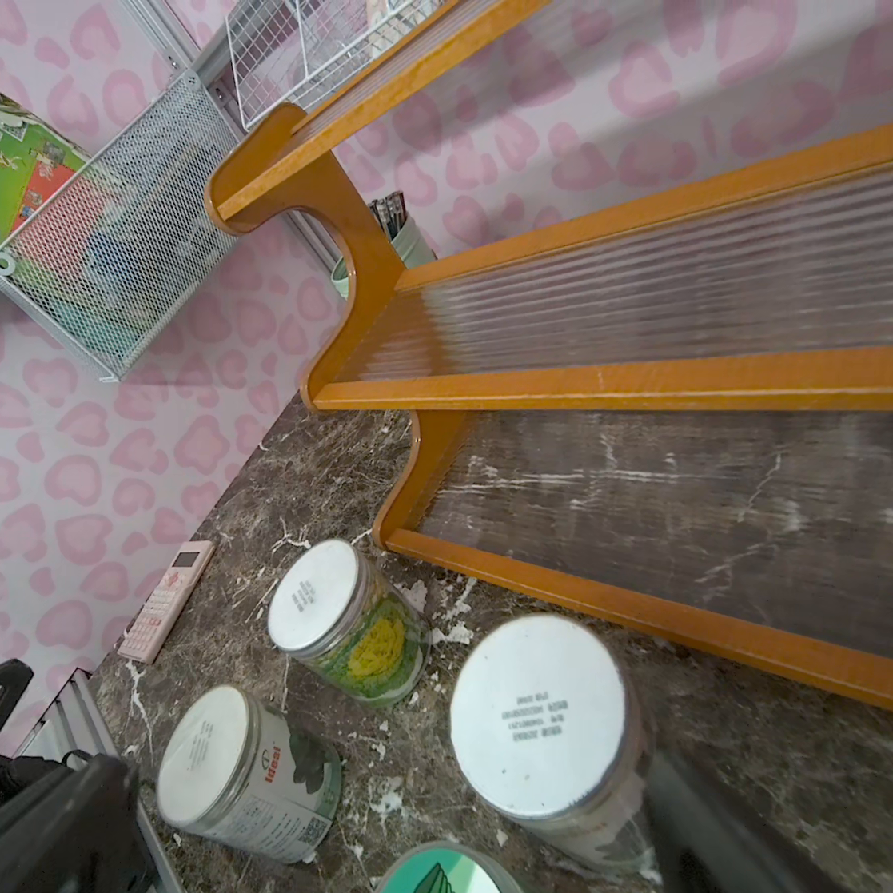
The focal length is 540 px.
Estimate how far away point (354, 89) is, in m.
0.318
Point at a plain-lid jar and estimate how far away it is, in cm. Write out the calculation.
Location: (550, 721)
Opposite edges: (451, 741), (651, 742)
Size in pixels = sqrt((651 - 451)^2 + (742 - 741)^2) = 200 px
Physical size ≈ 8.7 cm
Depth = focal length * physical size / size in pixels = 540 * 8.7 / 200 = 23.5 cm
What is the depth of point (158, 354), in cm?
80.3
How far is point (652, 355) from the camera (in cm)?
24.4
